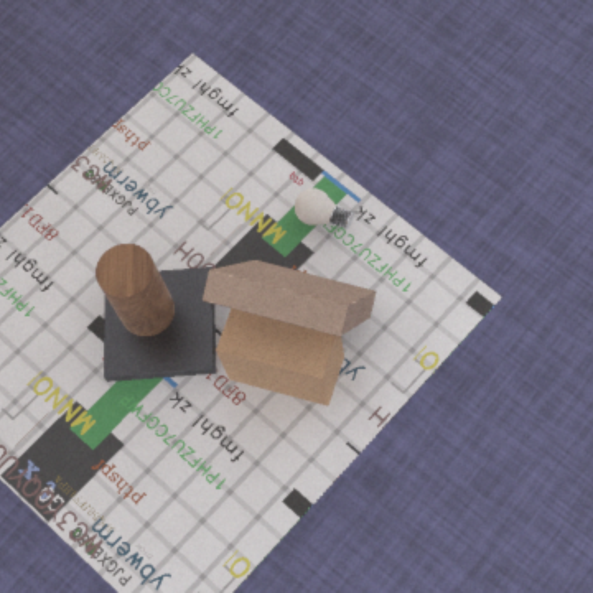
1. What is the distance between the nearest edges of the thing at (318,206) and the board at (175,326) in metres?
0.063 metres.
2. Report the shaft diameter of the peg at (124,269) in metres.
0.034 metres.
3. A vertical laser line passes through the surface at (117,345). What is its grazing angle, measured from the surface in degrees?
90 degrees.
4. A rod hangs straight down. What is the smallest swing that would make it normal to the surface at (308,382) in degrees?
89 degrees.
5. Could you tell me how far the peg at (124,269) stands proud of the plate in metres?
0.065 metres.
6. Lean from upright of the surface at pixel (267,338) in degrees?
90 degrees.
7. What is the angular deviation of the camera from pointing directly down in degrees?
23 degrees.
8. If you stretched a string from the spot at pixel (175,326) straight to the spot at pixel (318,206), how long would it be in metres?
0.117 metres.
